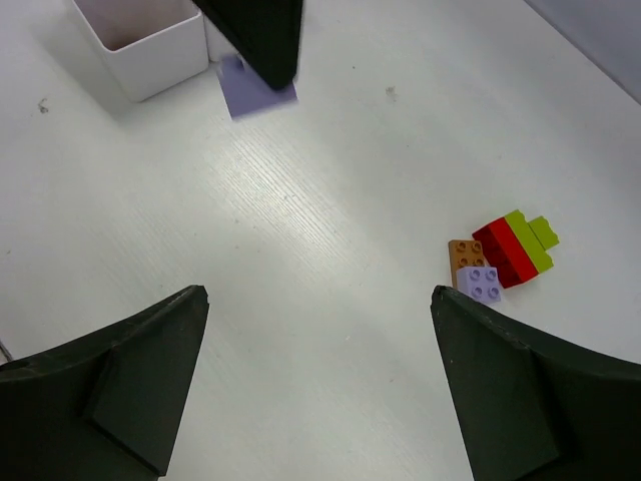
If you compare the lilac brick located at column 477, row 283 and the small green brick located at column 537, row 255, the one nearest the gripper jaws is the lilac brick.
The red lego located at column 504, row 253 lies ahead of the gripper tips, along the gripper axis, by 15.0 cm.
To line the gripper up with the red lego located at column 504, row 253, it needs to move 17.4 cm to the right.
